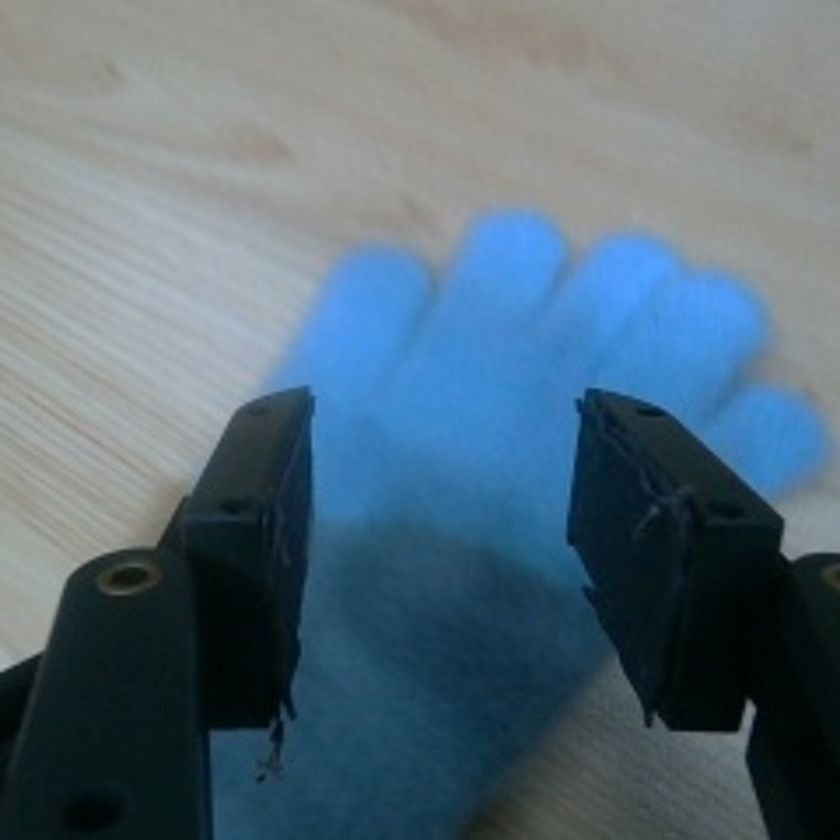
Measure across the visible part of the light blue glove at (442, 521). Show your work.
Physical size ≈ 7.4 cm
Opposite edges: (285, 364), (592, 671)
Size in the image = √((592 - 285)² + (671 - 364)²) = 434 px
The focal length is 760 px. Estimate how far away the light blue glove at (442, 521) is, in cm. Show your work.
Depth = focal length × physical size / size in the image = 760 × 7.4 / 434 = 13.0 cm
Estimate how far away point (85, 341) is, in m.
0.147
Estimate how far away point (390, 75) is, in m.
0.174
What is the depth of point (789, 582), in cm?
6.9
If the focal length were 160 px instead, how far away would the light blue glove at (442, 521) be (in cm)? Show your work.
Depth = focal length × physical size / size in the image = 160 × 7.4 / 434 = 2.7 cm
